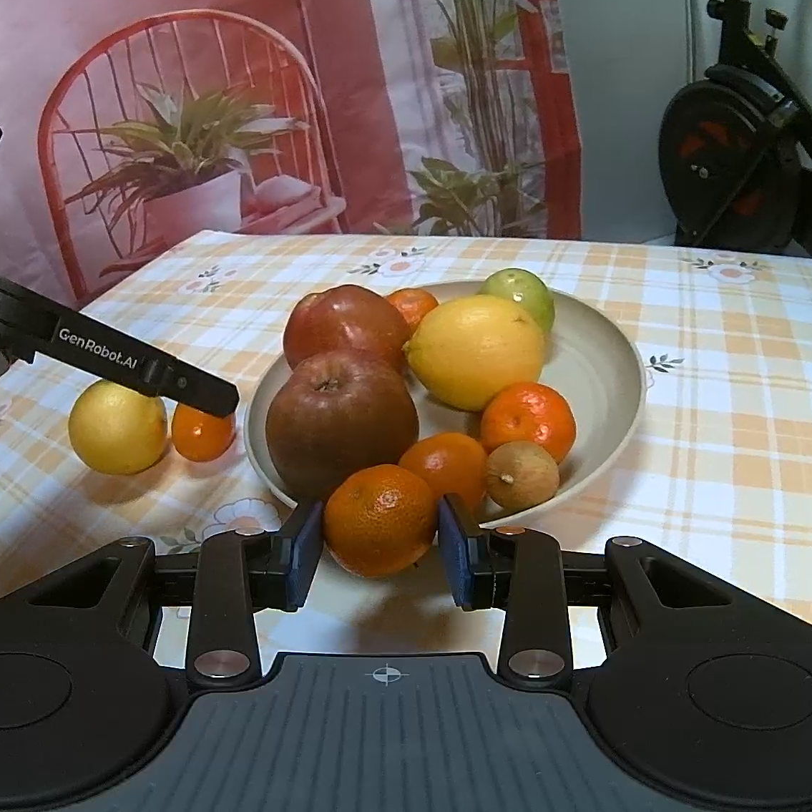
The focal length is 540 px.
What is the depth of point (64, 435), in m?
0.333
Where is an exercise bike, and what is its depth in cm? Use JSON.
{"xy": [740, 187], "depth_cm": 96.9}
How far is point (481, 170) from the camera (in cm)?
85.9
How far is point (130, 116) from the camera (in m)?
0.582
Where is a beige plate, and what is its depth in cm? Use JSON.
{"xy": [593, 368], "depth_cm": 26.4}
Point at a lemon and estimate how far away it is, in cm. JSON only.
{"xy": [478, 345], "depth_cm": 22.9}
